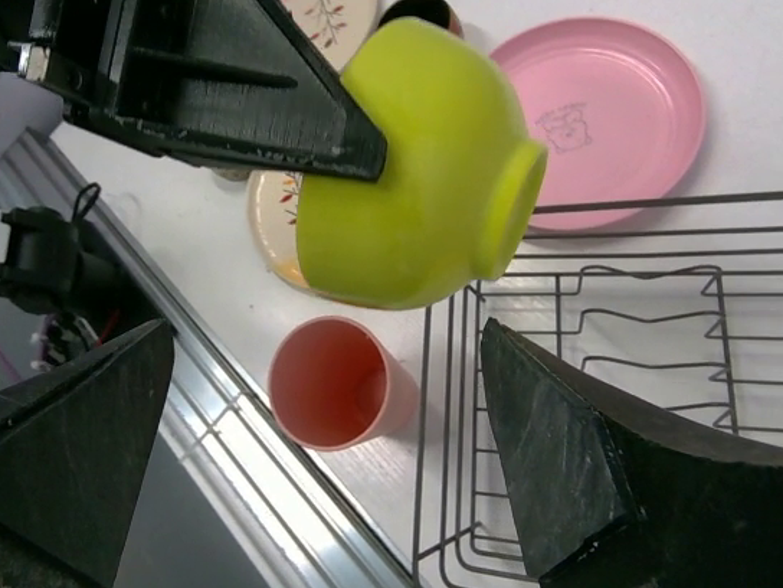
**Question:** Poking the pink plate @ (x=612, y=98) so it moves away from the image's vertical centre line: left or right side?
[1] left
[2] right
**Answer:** 1

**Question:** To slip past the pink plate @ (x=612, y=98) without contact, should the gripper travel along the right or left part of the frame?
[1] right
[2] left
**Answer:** 2

